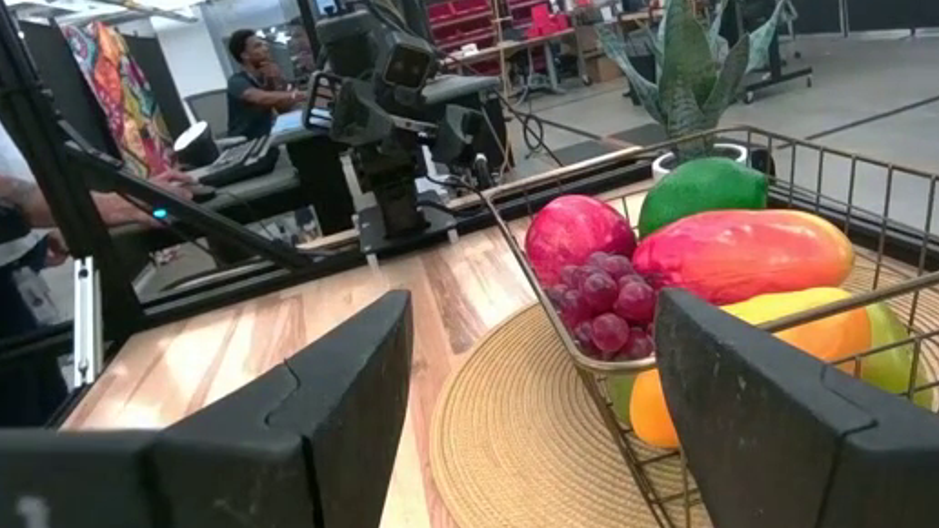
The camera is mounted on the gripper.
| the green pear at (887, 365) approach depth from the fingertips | 0.154 m |
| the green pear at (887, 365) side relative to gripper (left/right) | Right |
